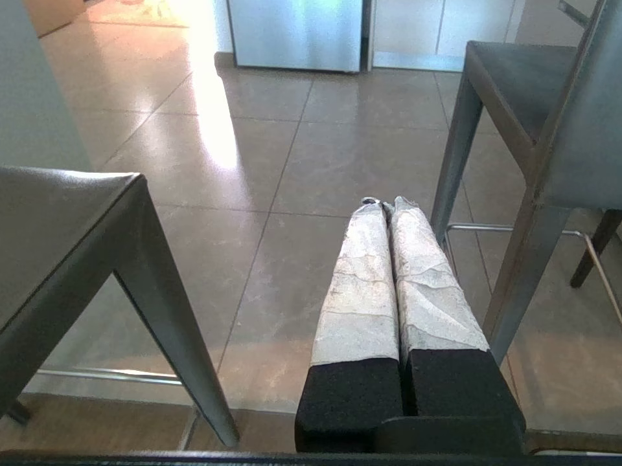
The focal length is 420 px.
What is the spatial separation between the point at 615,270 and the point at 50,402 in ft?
4.220

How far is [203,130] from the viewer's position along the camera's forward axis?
158.0cm

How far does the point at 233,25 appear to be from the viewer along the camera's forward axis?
196.3 cm

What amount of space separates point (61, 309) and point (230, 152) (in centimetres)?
121.8

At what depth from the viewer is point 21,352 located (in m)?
0.266

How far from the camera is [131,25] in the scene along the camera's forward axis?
8.233ft

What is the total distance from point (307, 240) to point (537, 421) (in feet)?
2.193

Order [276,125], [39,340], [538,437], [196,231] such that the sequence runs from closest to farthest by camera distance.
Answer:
[39,340] < [538,437] < [196,231] < [276,125]

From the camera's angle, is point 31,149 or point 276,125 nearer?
point 31,149

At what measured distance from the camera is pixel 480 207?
1.232 m

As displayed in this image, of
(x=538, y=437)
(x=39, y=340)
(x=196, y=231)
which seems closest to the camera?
(x=39, y=340)

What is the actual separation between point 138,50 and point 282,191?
1.439 metres

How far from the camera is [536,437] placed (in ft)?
2.368

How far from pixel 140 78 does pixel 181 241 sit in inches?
45.35

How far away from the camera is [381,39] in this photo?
78.18 inches

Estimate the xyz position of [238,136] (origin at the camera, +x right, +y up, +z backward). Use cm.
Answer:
(-25.8, 34.9, -154.7)

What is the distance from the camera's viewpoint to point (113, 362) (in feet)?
2.872

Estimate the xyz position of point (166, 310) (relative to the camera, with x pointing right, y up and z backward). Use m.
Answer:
(-0.150, -0.082, -0.454)

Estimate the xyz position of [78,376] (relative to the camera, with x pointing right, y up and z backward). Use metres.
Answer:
(-0.429, -0.267, -0.809)

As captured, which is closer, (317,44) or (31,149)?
(31,149)

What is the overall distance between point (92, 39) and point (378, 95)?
63.36 inches

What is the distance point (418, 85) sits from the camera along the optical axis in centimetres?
188.2

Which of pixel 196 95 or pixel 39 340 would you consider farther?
pixel 196 95
